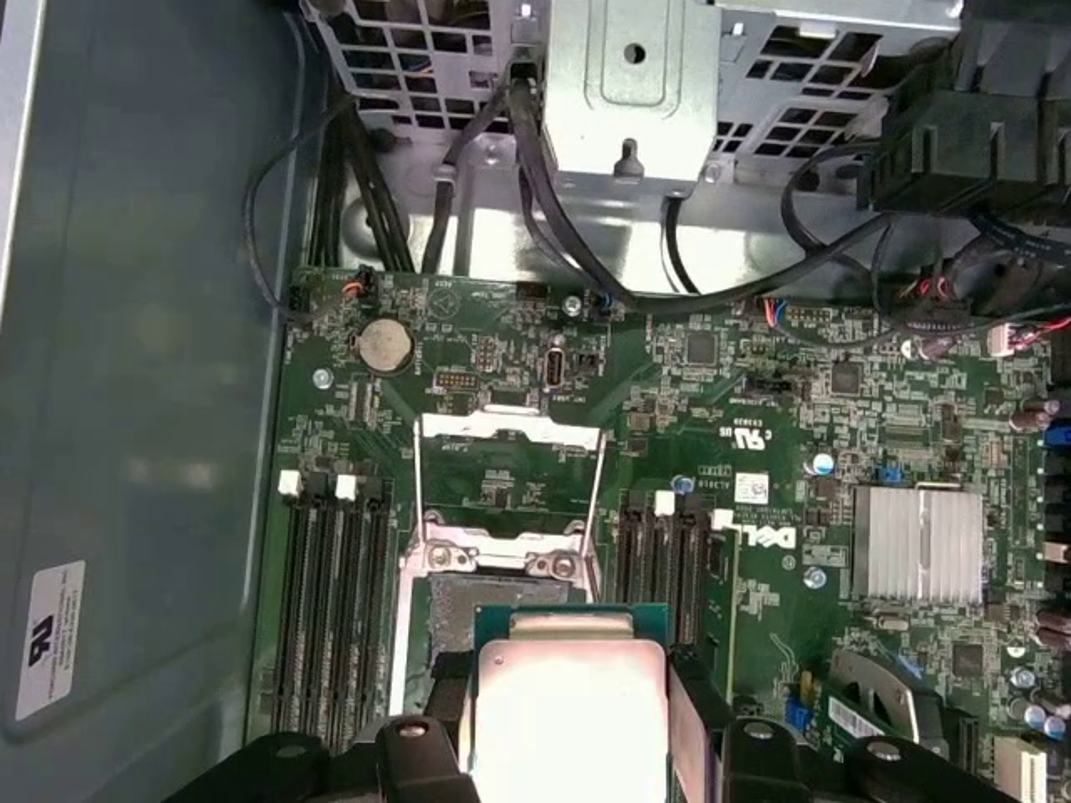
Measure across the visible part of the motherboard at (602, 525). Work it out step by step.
Actual span ≈ 30.0 cm
Edges: (268, 505), (1043, 552)
Apparent span = √((1043 − 268)² + (552 − 505)²) = 776 px
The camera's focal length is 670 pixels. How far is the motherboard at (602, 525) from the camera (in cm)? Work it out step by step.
Distance from the camera = focal length × actual span / apparent span = 670 × 30.0 / 776 = 25.9 cm
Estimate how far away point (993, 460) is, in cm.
26.0
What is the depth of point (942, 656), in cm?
25.2
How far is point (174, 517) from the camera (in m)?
0.190
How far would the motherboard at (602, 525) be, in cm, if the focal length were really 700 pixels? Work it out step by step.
Distance from the camera = focal length × actual span / apparent span = 700 × 30.0 / 776 = 27.1 cm
